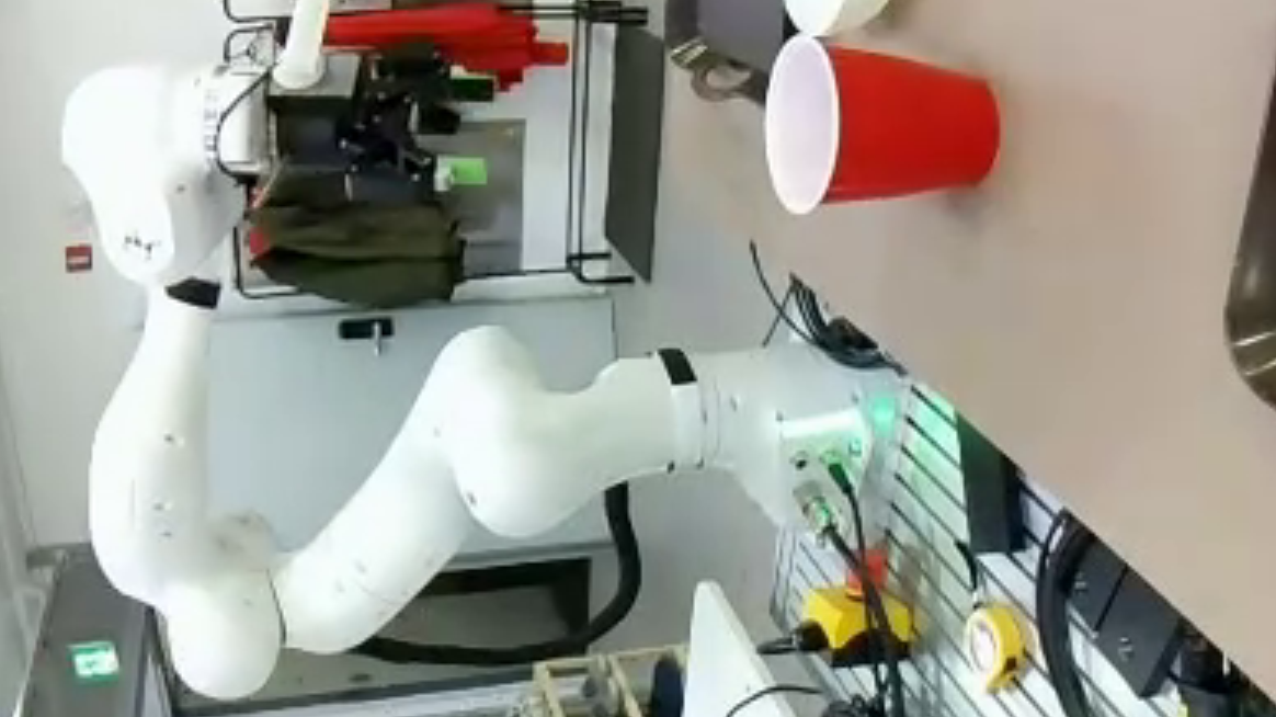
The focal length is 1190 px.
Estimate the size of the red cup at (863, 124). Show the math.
True size ≈ 12.9 cm
Edge pixels: (767, 124), (998, 124)
Size in the image = 998 - 767 = 231 px
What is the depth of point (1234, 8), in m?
0.433
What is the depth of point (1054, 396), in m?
0.606
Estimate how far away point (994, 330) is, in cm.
65.3
